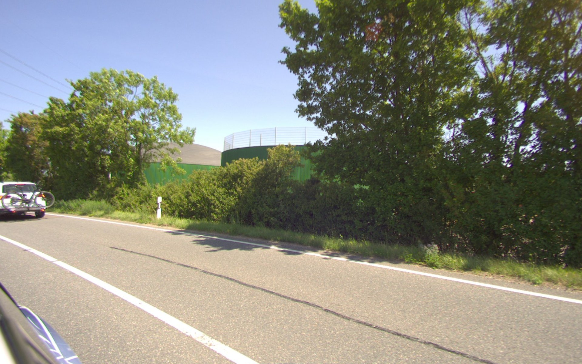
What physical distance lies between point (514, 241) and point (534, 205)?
81 centimetres

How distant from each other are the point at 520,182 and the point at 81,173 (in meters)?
22.1

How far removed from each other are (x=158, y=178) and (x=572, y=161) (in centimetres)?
3642

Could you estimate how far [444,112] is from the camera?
299 inches

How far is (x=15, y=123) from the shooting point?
2264 cm

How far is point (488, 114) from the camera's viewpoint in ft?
24.7

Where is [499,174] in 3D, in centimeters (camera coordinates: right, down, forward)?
(467, -14, 664)

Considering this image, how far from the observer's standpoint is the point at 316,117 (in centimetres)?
1015

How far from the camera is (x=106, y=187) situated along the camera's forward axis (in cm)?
1828

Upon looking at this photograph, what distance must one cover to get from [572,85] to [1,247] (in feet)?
43.7

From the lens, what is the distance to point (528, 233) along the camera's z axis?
5.98 metres

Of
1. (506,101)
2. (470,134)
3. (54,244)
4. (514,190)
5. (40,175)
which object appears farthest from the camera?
(40,175)

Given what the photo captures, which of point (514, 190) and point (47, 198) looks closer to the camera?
point (514, 190)

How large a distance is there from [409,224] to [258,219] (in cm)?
504

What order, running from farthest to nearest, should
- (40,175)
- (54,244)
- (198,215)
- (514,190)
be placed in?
(40,175) > (198,215) > (54,244) > (514,190)

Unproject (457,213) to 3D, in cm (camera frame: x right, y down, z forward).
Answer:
(394, 72, 696)

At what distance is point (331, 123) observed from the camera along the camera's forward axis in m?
10.4

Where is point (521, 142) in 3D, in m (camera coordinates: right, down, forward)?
(4.99, -0.80, 6.43)

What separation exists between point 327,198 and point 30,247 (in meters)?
7.78

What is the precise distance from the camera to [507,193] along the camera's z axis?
20.7ft

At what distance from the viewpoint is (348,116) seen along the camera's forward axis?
9.32 metres

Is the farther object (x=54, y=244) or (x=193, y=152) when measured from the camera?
(x=193, y=152)

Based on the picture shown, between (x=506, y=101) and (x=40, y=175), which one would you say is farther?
(x=40, y=175)
